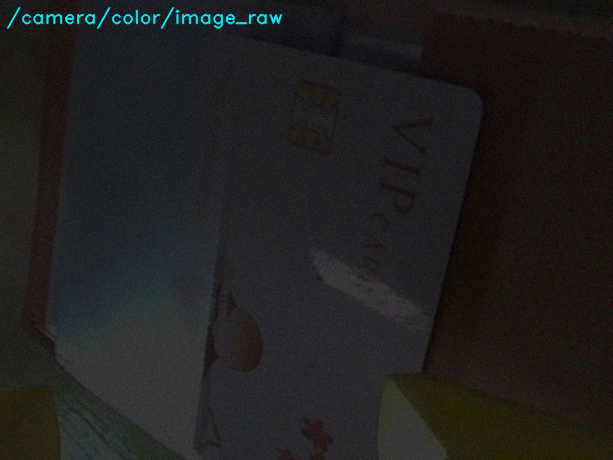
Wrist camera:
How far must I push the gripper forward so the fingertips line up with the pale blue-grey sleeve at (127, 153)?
0.080 m
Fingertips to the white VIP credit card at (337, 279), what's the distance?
0.042 m
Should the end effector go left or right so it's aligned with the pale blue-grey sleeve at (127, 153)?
Left
